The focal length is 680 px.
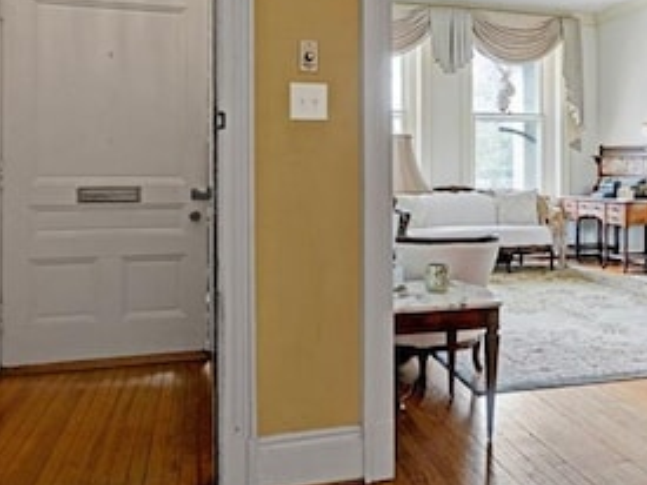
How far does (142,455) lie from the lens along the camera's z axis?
268 cm

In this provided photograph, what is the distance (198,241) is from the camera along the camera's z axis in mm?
3926

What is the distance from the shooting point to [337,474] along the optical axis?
92.5 inches

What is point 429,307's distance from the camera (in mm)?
2605

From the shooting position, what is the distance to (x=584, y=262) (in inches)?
284

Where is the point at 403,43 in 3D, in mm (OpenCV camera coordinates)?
(859, -2112, 6934)

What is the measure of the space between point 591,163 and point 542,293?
108 inches

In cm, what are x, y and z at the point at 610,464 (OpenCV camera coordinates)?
(102, 78, 241)

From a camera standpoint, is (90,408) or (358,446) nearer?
(358,446)

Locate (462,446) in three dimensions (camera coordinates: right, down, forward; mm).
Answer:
(539, 760, 2640)

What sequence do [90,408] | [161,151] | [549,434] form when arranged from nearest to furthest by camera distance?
[549,434] < [90,408] < [161,151]

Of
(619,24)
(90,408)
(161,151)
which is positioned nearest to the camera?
(90,408)

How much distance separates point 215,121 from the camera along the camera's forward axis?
2.16 metres

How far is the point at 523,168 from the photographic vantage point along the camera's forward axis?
25.2ft

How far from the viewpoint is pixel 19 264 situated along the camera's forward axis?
12.2 ft

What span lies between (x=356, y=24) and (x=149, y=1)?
6.32 feet

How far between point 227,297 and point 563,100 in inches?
251

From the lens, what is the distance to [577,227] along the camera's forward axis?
7445 millimetres

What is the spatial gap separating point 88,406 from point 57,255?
91cm

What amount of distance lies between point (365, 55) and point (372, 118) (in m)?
0.21

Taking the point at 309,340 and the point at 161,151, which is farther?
the point at 161,151

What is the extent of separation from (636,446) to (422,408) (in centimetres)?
89

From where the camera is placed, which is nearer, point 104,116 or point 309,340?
point 309,340
